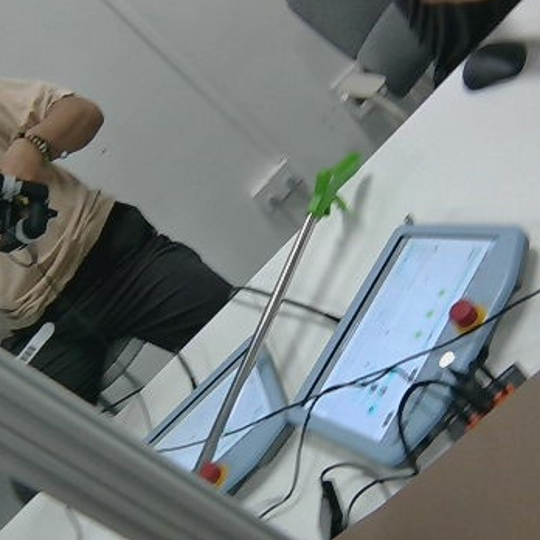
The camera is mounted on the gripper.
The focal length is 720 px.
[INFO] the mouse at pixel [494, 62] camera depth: 103 centimeters
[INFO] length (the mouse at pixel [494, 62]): 10 centimeters
